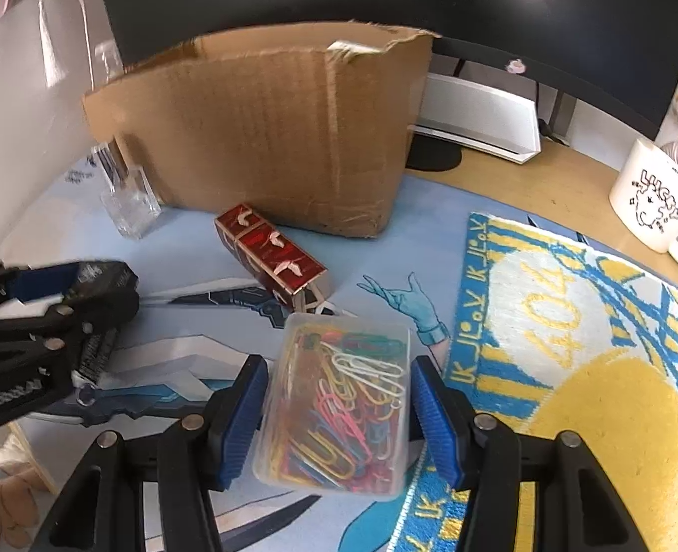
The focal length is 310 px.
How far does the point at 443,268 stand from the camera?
0.545 feet

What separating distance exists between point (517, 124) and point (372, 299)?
22.0 cm

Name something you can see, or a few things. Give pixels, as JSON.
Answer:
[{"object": "dark monitor", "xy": [390, 1]}, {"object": "white mug", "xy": [654, 201]}]

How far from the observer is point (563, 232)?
190 millimetres

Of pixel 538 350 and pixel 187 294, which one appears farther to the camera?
pixel 187 294

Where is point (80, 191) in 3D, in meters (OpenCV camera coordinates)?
(-0.291, -0.098, 0.246)

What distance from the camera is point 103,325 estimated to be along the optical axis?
111 mm

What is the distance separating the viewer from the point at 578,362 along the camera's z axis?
123 millimetres

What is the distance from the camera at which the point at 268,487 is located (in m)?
0.10

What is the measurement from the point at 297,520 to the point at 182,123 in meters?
0.19

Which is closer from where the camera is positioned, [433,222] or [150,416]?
[150,416]

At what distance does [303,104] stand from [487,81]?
234 mm

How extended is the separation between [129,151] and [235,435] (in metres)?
0.20

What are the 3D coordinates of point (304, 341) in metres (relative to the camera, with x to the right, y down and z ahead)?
(-0.014, 0.025, 0.118)

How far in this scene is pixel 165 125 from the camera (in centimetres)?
13.9

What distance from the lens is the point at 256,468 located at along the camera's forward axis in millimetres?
90

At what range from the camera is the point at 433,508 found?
0.09 meters

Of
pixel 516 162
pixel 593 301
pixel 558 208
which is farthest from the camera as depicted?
pixel 516 162
